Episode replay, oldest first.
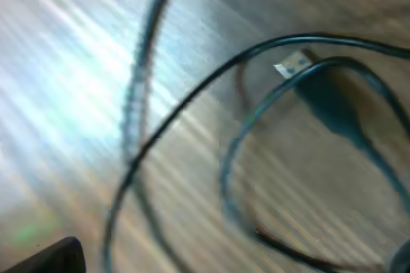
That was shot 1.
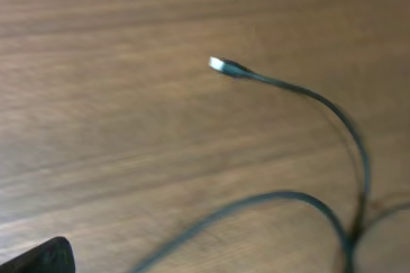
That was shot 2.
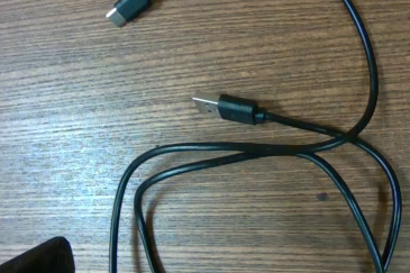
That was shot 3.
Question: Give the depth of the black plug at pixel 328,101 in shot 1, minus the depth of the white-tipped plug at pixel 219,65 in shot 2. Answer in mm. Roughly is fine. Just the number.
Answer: -114

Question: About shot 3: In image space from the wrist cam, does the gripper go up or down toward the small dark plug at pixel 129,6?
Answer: up

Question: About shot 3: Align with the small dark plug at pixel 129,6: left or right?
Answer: left

